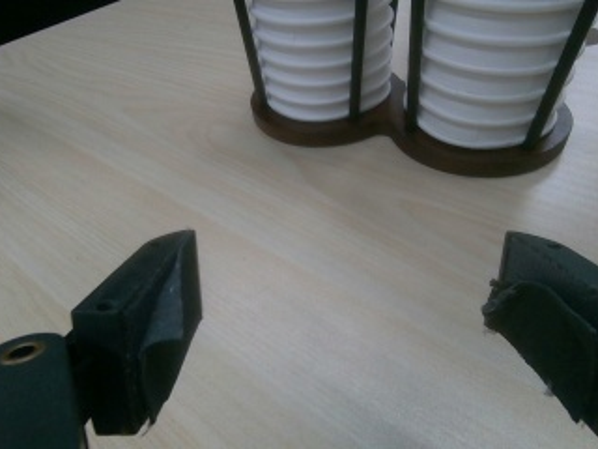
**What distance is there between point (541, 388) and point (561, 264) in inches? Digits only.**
3.5

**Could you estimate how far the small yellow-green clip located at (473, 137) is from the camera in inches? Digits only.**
not found

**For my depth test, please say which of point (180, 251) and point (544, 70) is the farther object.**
point (544, 70)

